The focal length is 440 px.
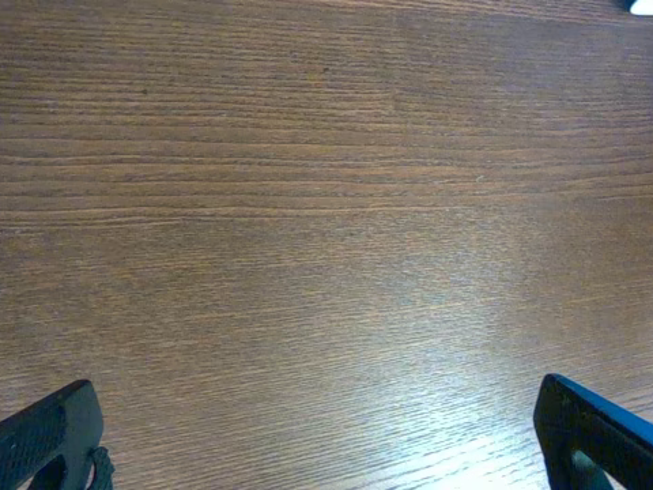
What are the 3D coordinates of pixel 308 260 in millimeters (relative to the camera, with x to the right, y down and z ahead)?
(-9, 8, 222)

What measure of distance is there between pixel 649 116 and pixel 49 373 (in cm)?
36.8

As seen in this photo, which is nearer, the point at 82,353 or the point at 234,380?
the point at 82,353

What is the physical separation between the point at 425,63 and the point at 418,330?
0.143 meters

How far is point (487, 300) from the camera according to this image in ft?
0.831

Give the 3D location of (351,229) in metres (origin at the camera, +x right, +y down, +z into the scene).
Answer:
(0.013, -0.008, 0.228)

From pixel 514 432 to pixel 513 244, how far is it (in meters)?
0.112

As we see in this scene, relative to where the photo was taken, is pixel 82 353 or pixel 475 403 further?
pixel 475 403

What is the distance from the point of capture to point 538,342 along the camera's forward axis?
10.43 inches

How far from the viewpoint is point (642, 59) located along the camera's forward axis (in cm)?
27.9

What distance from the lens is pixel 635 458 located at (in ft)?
0.216

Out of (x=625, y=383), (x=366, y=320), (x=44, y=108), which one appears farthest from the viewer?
(x=625, y=383)

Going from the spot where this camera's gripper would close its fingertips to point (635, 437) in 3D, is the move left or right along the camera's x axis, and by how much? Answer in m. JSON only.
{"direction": "right", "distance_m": 0.049}

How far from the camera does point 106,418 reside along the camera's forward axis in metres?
0.198

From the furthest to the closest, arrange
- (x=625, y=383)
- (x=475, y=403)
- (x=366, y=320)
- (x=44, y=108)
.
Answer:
(x=625, y=383) > (x=475, y=403) > (x=366, y=320) > (x=44, y=108)

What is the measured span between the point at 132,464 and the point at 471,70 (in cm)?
26.5

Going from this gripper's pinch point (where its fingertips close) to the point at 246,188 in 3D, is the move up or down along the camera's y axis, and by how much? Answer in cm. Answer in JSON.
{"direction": "up", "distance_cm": 6.1}

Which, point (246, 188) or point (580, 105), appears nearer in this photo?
point (246, 188)

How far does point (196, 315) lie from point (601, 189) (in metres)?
0.250

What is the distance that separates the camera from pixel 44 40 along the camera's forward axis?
18.4 centimetres

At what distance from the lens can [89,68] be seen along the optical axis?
0.623 feet

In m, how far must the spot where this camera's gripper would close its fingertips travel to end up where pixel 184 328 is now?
0.129

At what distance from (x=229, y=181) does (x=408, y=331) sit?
123 mm

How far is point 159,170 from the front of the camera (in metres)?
0.200

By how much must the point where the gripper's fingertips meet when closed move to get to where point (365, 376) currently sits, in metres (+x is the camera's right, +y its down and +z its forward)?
(0.023, 0.035, 0.139)

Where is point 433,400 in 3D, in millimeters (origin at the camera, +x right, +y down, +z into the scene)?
(59, 87, 246)

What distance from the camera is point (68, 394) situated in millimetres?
83
